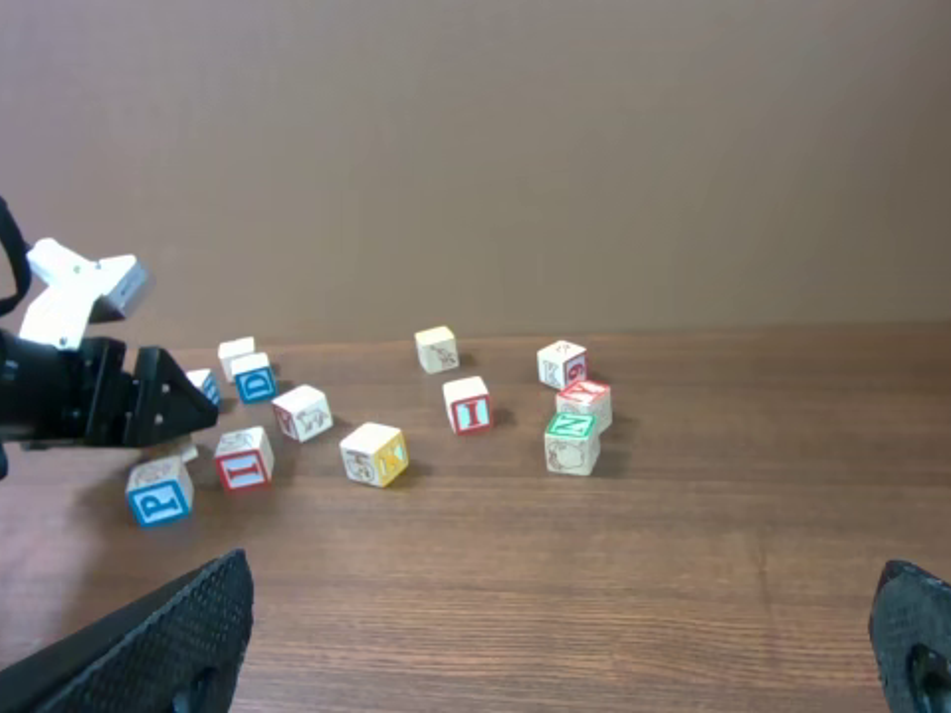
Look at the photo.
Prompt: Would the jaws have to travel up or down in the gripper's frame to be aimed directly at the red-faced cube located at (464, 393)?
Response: You'd move down.

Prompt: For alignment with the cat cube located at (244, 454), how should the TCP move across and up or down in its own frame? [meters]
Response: The in-plane displacement from the gripper axis to the cat cube located at (244, 454) amounts to 0.216 meters left and 0.168 meters down.

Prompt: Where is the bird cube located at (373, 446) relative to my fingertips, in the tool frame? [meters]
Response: Go 0.127 meters left, 0.159 meters down and 0.287 meters forward.

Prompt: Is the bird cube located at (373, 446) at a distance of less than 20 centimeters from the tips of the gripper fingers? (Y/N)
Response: N

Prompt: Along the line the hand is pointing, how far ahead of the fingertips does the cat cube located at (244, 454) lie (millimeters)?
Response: About 291 millimeters.

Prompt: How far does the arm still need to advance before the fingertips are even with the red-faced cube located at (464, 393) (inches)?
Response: 13.8 inches in the pointing direction.

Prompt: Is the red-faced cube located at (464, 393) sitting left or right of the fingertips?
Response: left

